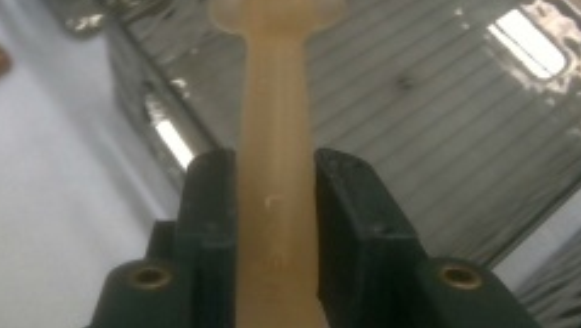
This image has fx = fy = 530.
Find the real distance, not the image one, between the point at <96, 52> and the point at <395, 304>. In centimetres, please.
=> Somewhere around 22 centimetres.
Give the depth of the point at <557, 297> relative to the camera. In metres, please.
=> 0.21 metres, roughly.
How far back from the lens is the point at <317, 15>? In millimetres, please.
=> Around 89 millimetres.
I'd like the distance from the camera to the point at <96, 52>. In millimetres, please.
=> Estimated at 248 millimetres.
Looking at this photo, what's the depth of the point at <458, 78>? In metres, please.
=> Its depth is about 0.29 metres.
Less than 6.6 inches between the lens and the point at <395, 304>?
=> Yes
